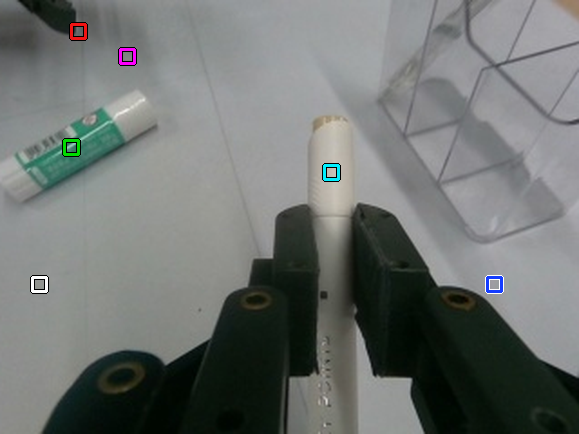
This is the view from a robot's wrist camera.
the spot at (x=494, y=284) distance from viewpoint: 19.1 centimeters
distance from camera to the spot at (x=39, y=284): 20.9 centimeters
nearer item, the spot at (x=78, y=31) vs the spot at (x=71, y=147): the spot at (x=71, y=147)
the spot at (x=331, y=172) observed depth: 9.5 centimeters
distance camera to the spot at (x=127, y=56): 31.8 centimeters
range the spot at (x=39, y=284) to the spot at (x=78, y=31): 24.2 centimeters
